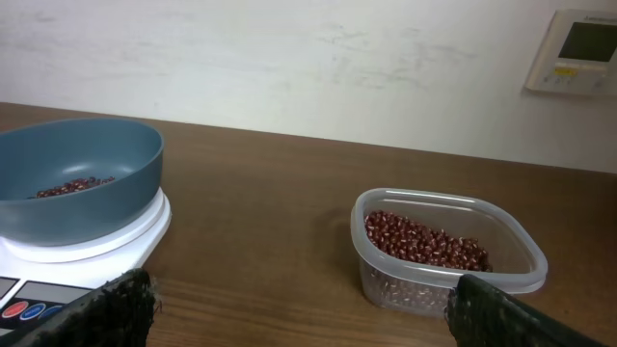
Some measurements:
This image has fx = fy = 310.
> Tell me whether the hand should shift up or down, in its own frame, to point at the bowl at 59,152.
In the gripper's frame, pointing straight at the bowl at 59,152 requires the gripper to move down.
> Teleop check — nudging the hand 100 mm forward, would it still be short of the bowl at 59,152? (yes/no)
Yes.
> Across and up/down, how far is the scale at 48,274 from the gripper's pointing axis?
It's 223 mm to the left and 119 mm down.
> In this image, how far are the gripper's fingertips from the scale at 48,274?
Distance is 286 mm.
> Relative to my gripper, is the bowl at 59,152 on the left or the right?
left
